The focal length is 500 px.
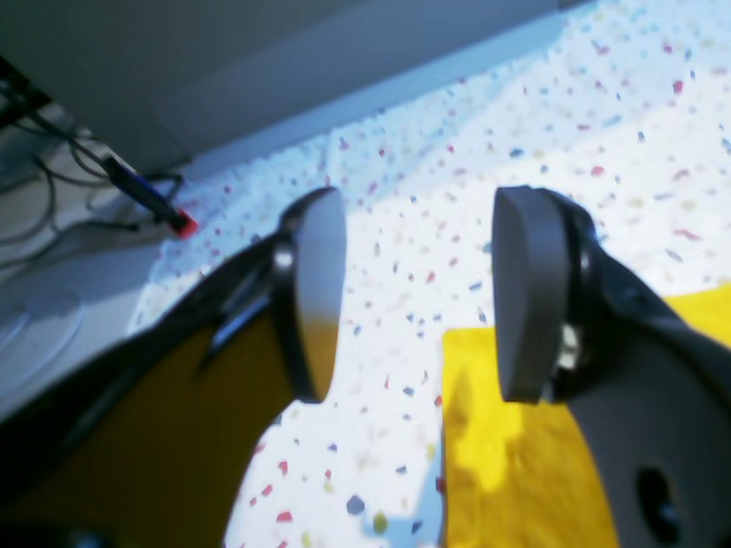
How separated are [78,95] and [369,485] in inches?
25.65

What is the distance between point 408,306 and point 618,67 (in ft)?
1.048

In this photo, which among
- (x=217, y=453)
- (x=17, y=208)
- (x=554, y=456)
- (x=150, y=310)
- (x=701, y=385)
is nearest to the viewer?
(x=701, y=385)

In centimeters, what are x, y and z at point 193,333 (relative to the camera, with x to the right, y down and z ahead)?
(-2.5, 0.9, 7.8)

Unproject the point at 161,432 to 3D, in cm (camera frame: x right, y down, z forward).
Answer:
(-2.7, 2.1, 7.1)

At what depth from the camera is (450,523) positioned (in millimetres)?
316

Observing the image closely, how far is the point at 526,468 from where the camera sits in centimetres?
30.9

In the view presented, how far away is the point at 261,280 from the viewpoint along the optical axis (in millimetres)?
93

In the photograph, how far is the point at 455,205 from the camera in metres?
0.477

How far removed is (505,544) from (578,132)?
13.85 inches

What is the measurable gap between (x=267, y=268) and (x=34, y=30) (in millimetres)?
733

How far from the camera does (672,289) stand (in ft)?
1.046

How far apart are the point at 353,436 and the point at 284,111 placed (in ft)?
1.583

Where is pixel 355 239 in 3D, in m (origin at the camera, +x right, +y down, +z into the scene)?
(-0.008, -0.035, 0.522)

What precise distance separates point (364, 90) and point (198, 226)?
28.3 cm

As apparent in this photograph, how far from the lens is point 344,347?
447 mm

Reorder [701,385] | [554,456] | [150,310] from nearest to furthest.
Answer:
[701,385], [554,456], [150,310]

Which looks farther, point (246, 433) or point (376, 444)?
point (376, 444)

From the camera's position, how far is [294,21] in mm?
608

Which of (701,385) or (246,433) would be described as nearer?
(701,385)

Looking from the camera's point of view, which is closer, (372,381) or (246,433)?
(246,433)

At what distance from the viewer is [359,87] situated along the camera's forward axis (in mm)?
668

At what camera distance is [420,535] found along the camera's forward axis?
32.4 centimetres
